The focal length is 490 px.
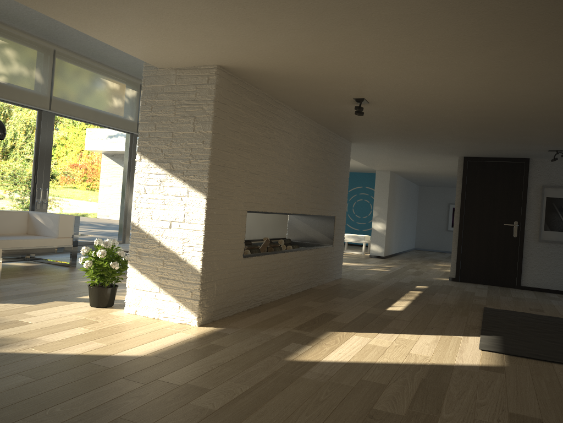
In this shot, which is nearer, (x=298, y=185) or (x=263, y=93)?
(x=263, y=93)

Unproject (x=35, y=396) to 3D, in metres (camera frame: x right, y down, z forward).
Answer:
(-1.10, 0.85, 2.18)

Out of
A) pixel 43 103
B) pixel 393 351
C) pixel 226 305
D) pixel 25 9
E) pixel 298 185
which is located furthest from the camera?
pixel 43 103

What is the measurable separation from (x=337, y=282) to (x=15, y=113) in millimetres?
4937

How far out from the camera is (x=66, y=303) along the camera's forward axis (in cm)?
406

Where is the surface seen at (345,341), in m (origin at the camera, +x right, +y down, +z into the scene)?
(0.46, 0.98, 3.53)

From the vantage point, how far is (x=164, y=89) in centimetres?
382

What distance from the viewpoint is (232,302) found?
4.08 m

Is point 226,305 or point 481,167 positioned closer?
point 226,305

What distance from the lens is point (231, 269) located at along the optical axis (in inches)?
159

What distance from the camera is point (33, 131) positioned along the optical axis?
6.91 metres

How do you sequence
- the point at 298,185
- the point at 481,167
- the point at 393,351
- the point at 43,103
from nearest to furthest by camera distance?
the point at 393,351 < the point at 298,185 < the point at 43,103 < the point at 481,167

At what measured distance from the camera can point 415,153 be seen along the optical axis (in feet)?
25.3

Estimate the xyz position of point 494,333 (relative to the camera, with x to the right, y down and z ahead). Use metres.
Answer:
(1.79, 1.07, 4.09)

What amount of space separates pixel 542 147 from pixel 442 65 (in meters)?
3.75

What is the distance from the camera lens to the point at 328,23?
268cm

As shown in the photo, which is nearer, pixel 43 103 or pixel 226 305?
pixel 226 305

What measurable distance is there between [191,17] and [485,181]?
19.8 feet

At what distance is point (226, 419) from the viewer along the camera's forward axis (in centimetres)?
209

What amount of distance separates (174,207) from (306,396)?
1.87 meters

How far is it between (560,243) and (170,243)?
19.4ft

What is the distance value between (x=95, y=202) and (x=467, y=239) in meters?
6.02

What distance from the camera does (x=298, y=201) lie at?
529 centimetres
